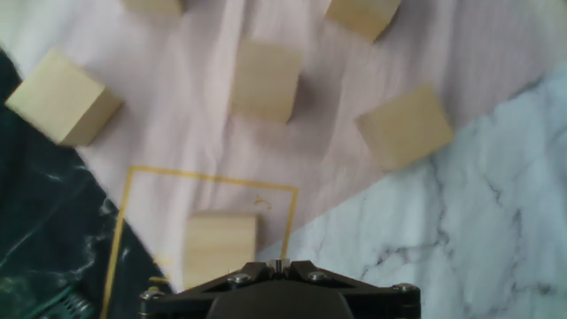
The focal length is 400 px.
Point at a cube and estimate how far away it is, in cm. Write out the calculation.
Location: (268, 62)
Edge pixels: (234, 75), (296, 87)
Apparent size = √((296 − 234)² + (87 − 75)²) = 63 px
Physical size ≈ 5.6 cm
Depth = focal length × physical size / apparent size = 400 × 5.6 / 63 = 35.6 cm
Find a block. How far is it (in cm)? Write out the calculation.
Location: (67, 105)
Edge pixels: (41, 131), (86, 73)
Apparent size = √((86 − 41)² + (131 − 73)²) = 73 px
Physical size ≈ 6.2 cm
Depth = focal length × physical size / apparent size = 400 × 6.2 / 73 = 34.0 cm
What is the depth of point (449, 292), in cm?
42.2
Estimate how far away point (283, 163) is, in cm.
41.4
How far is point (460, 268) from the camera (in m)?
0.424
